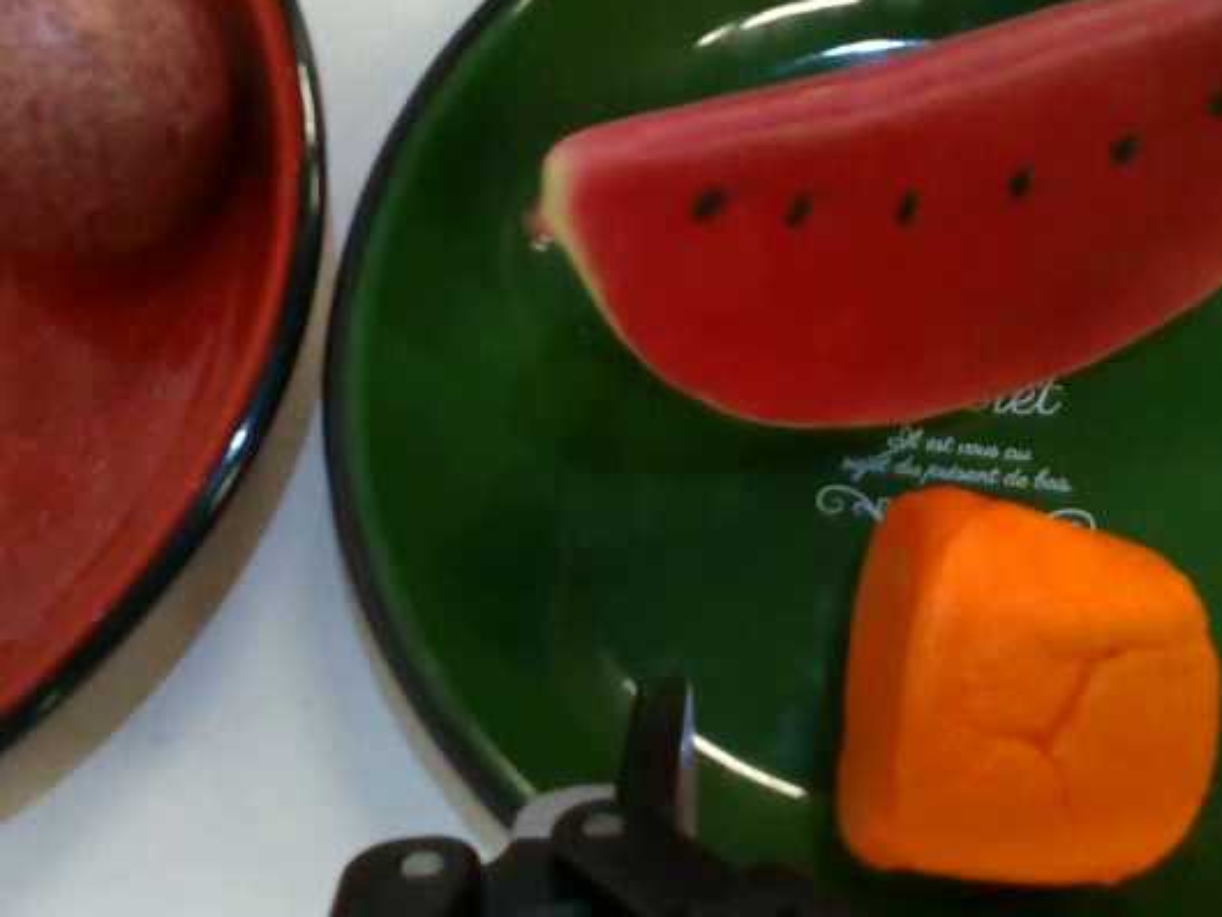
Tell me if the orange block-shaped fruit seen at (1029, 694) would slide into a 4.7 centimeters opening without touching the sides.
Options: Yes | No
No

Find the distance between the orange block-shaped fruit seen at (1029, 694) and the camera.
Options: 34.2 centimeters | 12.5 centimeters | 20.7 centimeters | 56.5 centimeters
20.7 centimeters

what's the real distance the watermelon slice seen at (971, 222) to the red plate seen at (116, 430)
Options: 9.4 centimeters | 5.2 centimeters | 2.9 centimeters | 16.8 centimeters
16.8 centimeters

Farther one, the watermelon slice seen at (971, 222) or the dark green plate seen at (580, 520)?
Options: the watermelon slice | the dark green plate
the dark green plate

